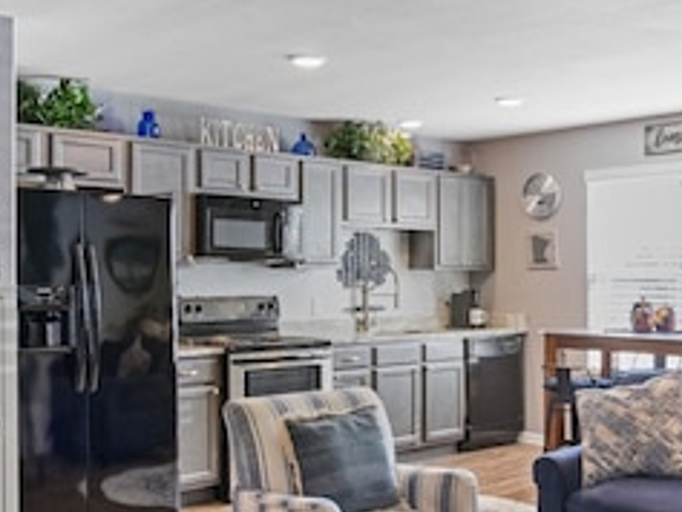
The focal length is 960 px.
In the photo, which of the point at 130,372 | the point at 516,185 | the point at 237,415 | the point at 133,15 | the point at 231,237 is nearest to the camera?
the point at 237,415

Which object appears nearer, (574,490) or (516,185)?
(574,490)

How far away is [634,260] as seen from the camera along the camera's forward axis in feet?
21.7

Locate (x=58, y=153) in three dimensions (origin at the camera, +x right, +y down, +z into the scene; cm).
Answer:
(-149, -54, 541)

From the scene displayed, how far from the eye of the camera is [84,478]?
4.82m

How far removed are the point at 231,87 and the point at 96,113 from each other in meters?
0.77

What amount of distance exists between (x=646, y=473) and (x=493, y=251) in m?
4.02

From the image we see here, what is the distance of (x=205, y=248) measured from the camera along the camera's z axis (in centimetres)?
599

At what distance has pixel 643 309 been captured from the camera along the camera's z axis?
6.05 meters

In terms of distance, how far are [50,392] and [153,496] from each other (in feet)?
2.64

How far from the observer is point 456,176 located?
739 centimetres

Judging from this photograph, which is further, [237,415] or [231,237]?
[231,237]

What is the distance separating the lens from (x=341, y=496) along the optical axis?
133 inches

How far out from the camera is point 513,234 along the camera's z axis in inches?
294

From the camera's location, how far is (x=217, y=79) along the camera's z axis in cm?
556

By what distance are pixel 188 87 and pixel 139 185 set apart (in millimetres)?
644

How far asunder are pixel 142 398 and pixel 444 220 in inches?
120

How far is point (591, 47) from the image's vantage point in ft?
15.0

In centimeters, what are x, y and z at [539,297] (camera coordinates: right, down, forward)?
(154, 32, 728)

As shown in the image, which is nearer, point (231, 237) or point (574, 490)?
point (574, 490)

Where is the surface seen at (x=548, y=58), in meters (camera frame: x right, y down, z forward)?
(1.06, -0.99, 4.83)

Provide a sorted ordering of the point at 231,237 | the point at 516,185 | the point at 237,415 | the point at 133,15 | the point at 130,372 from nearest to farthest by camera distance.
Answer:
the point at 237,415, the point at 133,15, the point at 130,372, the point at 231,237, the point at 516,185

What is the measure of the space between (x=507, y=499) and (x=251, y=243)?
2243 millimetres
